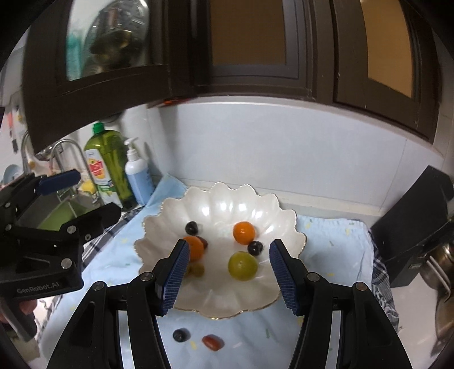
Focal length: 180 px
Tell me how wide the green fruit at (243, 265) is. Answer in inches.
About 1.8 inches.
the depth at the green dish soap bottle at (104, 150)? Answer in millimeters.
About 325 millimeters.
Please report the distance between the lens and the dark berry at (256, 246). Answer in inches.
About 11.8 inches.
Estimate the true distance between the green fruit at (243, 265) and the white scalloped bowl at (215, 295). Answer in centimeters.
About 6.9 centimeters.
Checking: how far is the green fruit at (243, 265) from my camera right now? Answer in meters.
About 0.248 meters.
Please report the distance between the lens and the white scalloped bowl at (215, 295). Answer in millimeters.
About 245 millimeters.
